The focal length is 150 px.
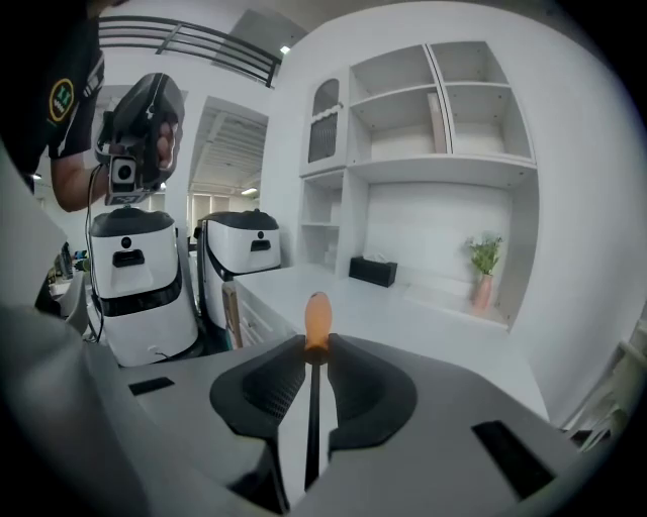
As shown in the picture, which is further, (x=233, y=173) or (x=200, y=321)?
(x=233, y=173)

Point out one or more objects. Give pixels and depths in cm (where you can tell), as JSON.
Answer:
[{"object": "orange handle", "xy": [316, 318]}, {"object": "small plant", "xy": [483, 256]}, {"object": "black tissue box", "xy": [372, 271], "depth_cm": 67.8}]

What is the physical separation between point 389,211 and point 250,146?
3.132 m

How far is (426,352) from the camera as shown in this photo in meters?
0.264

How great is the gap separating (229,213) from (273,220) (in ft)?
1.072

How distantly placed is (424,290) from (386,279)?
0.592ft

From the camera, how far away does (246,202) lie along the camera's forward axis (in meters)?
5.549

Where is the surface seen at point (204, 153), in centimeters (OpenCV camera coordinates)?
(-236.9, -211.6, 226.8)

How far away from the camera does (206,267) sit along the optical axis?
3.091 feet

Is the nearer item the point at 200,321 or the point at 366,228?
the point at 366,228

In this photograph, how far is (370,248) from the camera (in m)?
0.825

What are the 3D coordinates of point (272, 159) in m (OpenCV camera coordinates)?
(-0.520, -1.045, 1.394)

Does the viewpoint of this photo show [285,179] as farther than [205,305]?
Yes

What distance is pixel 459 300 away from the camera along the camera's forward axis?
48.2 cm

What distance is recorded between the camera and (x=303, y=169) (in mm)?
743

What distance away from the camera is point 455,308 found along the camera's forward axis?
0.428 meters

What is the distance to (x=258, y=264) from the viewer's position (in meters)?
1.034

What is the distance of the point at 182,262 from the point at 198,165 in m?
3.415
